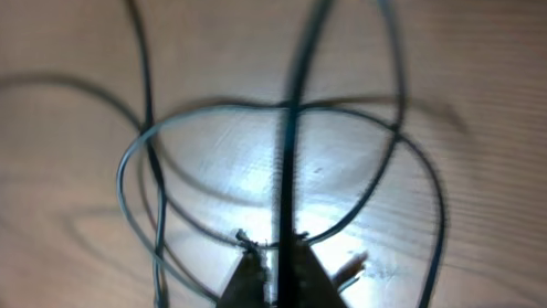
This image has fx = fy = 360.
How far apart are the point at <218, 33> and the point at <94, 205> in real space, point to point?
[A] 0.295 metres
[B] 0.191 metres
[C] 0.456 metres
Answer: B
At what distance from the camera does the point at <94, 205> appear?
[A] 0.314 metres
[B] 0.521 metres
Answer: A
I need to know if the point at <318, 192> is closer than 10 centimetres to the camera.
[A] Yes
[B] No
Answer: B
